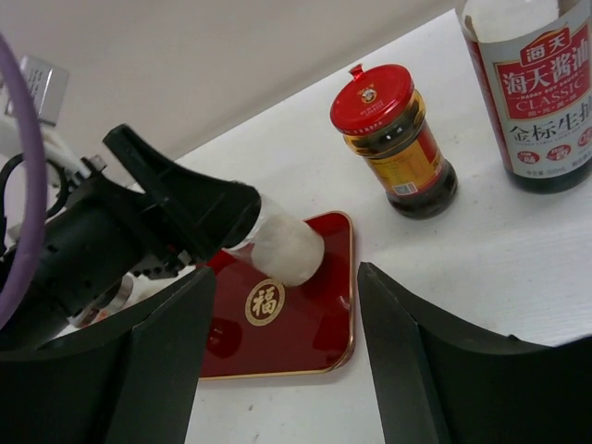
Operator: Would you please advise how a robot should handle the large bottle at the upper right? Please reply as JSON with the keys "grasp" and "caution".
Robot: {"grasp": "Grip firmly around the body and keep it upright while lifting", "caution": "It may be heavy and could break or spill, so move slowly and avoid knocking it over"}
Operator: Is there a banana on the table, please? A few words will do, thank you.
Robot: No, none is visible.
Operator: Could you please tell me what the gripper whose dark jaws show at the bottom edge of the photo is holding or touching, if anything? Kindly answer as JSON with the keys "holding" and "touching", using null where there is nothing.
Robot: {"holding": null, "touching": null}
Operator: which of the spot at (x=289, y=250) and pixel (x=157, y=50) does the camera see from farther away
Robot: pixel (x=157, y=50)
